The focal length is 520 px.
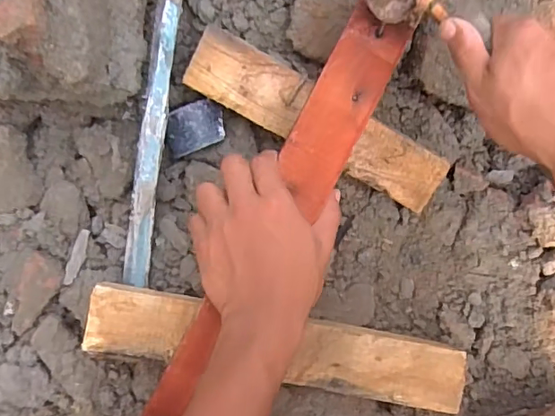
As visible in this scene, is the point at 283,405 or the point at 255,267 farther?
the point at 283,405

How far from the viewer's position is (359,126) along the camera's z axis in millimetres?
421

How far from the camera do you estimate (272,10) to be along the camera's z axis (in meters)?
0.495

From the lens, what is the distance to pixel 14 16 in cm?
34.9

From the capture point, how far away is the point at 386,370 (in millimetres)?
446

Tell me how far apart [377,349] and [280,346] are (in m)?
0.137

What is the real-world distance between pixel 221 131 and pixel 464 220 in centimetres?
25.2

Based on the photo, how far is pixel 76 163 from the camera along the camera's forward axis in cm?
48.8

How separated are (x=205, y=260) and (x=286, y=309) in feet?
0.242

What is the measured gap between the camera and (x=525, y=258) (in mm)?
496

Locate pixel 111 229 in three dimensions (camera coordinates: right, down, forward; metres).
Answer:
(-0.153, 0.020, 0.492)

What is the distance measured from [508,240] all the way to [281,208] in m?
0.258

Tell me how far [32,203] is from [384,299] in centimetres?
34.1

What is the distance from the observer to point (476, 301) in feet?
1.630

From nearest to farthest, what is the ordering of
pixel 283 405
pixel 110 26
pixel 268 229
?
pixel 268 229 < pixel 110 26 < pixel 283 405

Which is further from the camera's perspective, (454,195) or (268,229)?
(454,195)

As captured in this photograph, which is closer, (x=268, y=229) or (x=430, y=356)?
(x=268, y=229)

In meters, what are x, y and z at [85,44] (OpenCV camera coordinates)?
(-0.135, -0.116, 0.377)

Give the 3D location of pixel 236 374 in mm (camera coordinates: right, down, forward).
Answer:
(-26, 104, 327)

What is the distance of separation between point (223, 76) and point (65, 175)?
17.5cm

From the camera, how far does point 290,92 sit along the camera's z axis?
1.508ft

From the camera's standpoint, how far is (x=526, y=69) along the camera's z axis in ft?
0.999

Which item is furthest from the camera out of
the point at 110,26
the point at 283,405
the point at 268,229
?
the point at 283,405
